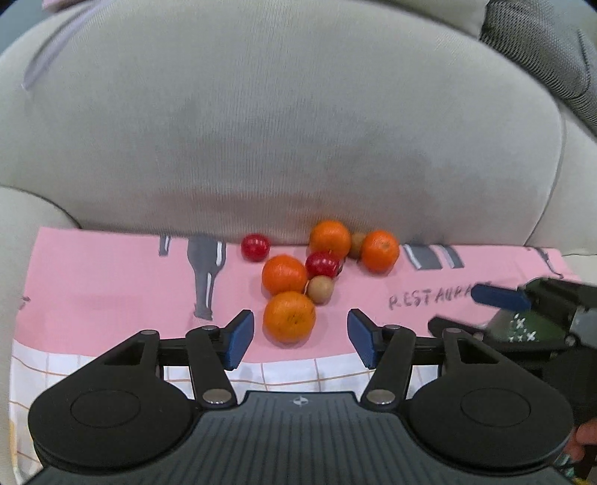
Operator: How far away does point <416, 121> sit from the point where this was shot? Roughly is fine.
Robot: 0.25 m
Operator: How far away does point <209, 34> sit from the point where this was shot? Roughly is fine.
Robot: 0.19 m
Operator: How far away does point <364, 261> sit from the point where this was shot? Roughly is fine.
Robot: 0.30 m
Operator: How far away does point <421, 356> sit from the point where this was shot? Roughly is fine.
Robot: 0.09 m
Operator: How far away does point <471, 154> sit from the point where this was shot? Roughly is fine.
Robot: 0.28 m
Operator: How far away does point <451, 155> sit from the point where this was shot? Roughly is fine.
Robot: 0.28 m
